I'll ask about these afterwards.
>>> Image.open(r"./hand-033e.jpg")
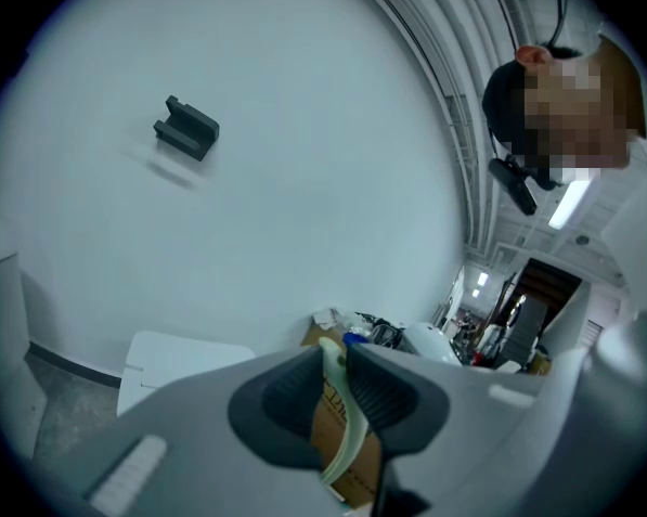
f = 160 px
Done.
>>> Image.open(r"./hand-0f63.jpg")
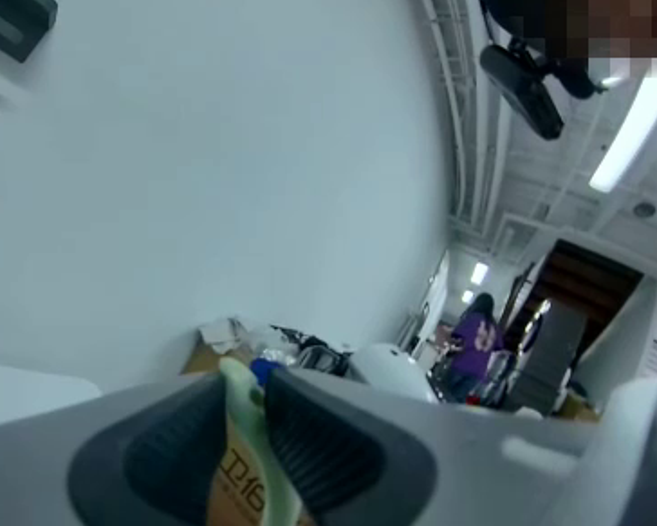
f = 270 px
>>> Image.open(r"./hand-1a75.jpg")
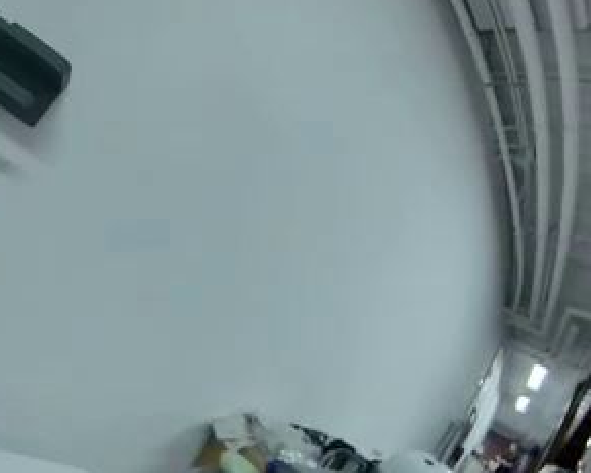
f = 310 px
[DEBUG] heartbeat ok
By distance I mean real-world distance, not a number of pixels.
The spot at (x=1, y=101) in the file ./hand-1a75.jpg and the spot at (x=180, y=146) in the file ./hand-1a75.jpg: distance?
Estimated: 34.0 cm.

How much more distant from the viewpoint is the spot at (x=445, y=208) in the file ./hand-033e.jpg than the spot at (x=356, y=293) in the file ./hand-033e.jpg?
The spot at (x=445, y=208) in the file ./hand-033e.jpg sits 56.7 cm further back.

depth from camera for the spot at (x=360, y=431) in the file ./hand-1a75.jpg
The depth is 136.9 cm.

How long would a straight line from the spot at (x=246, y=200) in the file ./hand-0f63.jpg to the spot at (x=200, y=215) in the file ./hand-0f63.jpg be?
My estimate is 15.5 cm.

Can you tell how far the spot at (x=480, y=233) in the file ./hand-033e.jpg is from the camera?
222.8 cm.

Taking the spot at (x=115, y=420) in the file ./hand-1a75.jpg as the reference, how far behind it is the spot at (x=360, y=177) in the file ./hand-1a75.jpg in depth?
Around 48.4 cm deeper.

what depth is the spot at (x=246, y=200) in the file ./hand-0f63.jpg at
I'd say 74.5 cm.

